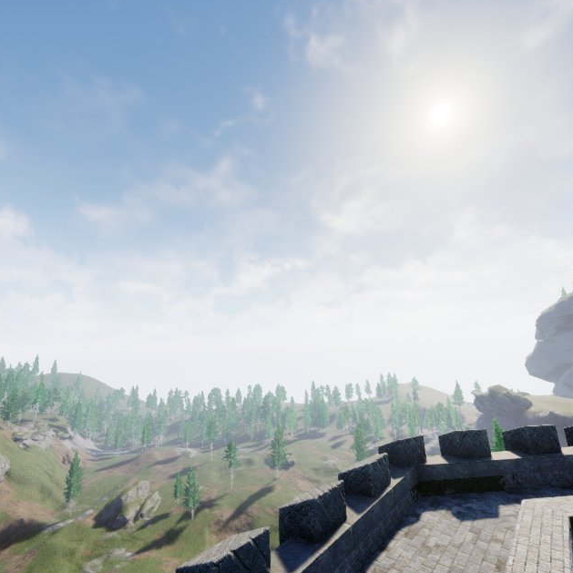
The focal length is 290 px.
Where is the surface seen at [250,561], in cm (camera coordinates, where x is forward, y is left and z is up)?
(534, 67, -509)

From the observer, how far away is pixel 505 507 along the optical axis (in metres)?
9.86

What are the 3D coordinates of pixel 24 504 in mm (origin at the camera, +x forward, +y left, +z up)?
(66153, 59665, -49782)

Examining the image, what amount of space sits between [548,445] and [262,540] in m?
12.9

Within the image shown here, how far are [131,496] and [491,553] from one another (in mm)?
84012

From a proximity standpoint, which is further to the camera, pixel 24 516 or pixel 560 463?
pixel 24 516

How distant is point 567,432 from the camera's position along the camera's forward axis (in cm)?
1321

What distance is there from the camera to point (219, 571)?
4886 mm

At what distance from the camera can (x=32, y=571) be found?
48880mm

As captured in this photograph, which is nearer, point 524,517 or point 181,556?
point 524,517

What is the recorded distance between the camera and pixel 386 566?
290 inches

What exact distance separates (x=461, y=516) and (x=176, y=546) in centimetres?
6929

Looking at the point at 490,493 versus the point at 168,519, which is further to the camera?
the point at 168,519

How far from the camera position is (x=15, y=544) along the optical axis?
57.3 m

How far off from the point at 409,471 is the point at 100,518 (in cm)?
8288

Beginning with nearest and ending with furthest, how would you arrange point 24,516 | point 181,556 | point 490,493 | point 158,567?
point 490,493 < point 158,567 < point 181,556 < point 24,516

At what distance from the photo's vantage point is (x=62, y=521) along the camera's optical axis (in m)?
64.4

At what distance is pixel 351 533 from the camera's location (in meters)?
7.29

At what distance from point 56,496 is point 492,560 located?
10245 centimetres

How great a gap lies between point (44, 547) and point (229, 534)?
3409 centimetres

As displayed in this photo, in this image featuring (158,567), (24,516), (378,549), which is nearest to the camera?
(378,549)

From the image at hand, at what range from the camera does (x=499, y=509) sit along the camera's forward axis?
9759 millimetres

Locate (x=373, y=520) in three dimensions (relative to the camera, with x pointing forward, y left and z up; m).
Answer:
(8.18, -2.47, -6.63)
